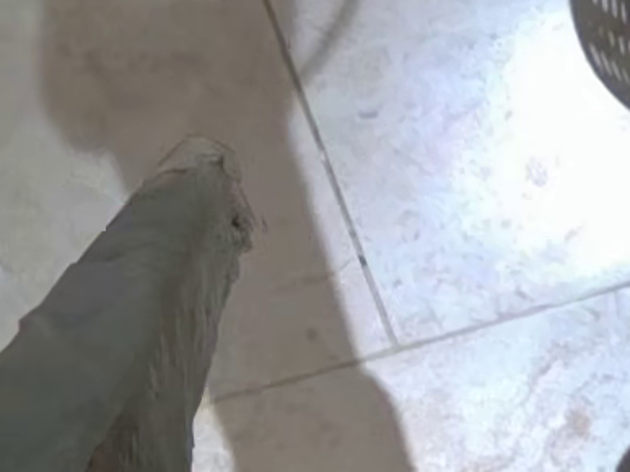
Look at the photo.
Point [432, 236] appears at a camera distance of 63.8 centimeters.
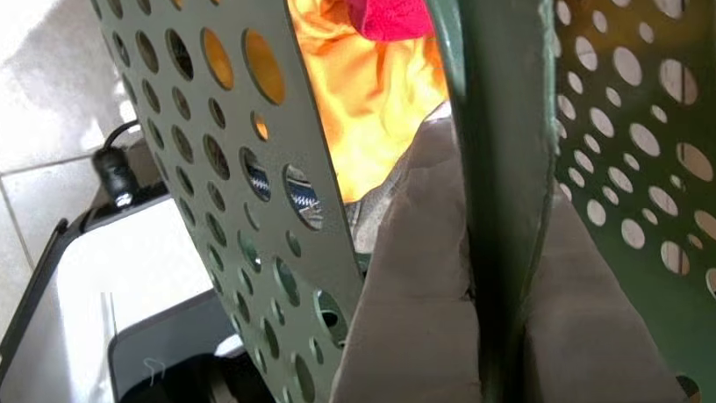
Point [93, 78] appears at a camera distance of 71.4 centimeters.
